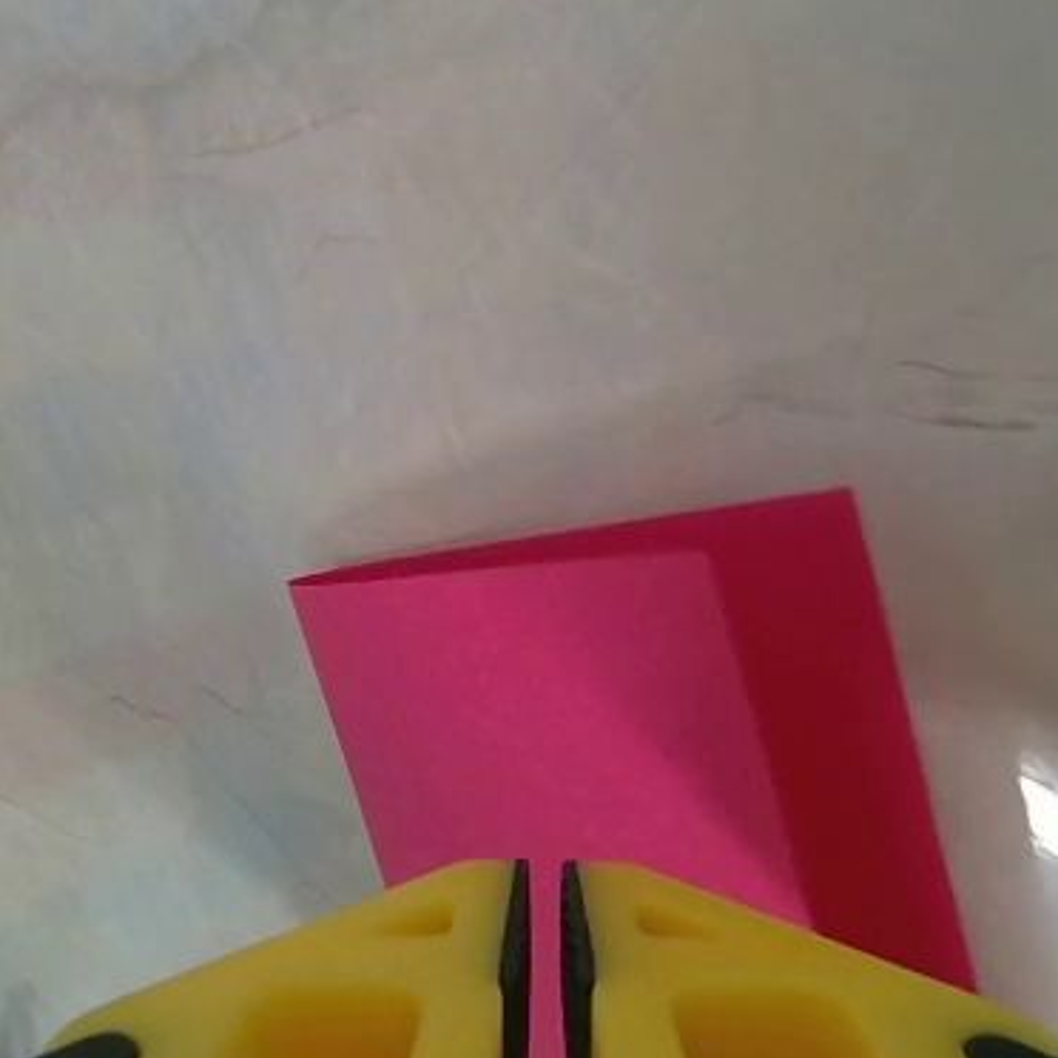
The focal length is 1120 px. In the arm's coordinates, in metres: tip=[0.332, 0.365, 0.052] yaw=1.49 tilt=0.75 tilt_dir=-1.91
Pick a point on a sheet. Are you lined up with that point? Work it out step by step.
Sheet: at (573, 695)
Going straight down, the gripper lands at: (727, 789)
Offset right in the picture: about -0.022 m
Offset up in the picture: about 0.002 m
Picture right, in the arm's axes = (cos(yaw), sin(yaw)) = (cos(1.49), sin(1.49)) = (0.081, 0.997)
Picture up, in the arm's axes = (-sin(yaw), cos(yaw)) = (-0.997, 0.081)
Move = offset right * picture right + offset up * picture up = -0.022 * (0.081, 0.997) + 0.002 * (-0.997, 0.081) = (-0.004, -0.022) m
New position = tip + move = (0.332, 0.365) + (-0.004, -0.022) = (0.328, 0.343) m
Distance to move = sqrt((-0.004)^2 + (-0.022)^2) = 0.022 m
Lined up (within 0.02 m)? 0.022 >= 0.02, so no
